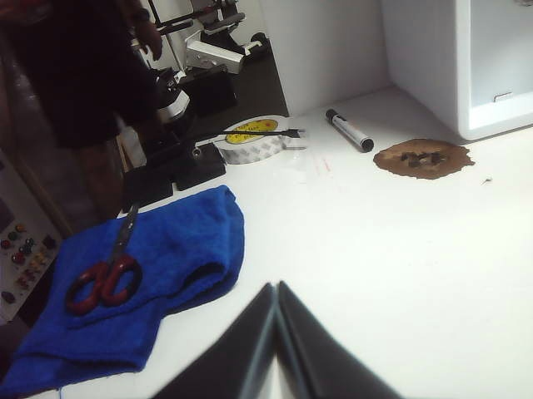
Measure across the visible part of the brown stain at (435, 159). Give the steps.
Physical span ≈ 10.8 cm
Edge pixels: (376, 154), (474, 163)
Span in the image = √((474 - 376)² + (163 - 154)²) = 98 px
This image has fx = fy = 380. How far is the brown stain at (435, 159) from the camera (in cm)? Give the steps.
Distance = focal length · physical span / span in the image = 380 · 10.8 / 98 = 41.9 cm
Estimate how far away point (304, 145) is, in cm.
53.9
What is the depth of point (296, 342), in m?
0.068
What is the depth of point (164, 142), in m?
0.568
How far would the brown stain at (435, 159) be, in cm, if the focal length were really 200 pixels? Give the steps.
Distance = focal length · physical span / span in the image = 200 · 10.8 / 98 = 22.0 cm
